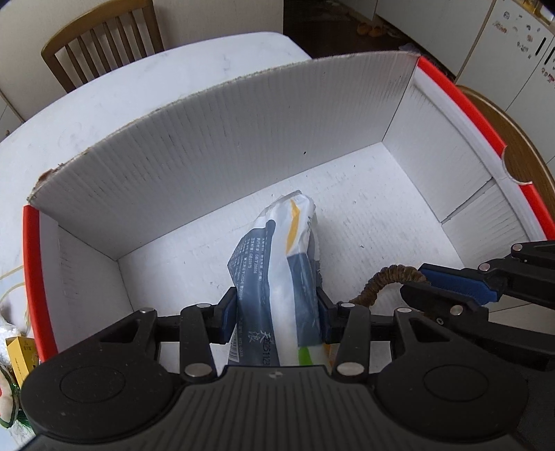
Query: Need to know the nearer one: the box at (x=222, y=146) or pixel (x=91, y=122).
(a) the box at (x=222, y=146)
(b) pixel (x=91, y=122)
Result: (a)
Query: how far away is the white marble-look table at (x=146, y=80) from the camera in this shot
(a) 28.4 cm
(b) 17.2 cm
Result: (a)
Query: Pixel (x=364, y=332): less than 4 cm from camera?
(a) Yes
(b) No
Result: (b)
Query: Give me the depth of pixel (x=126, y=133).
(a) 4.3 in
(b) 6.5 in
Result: (a)
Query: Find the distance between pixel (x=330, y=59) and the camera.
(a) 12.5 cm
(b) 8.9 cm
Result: (a)
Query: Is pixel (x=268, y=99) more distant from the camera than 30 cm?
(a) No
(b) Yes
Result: (a)
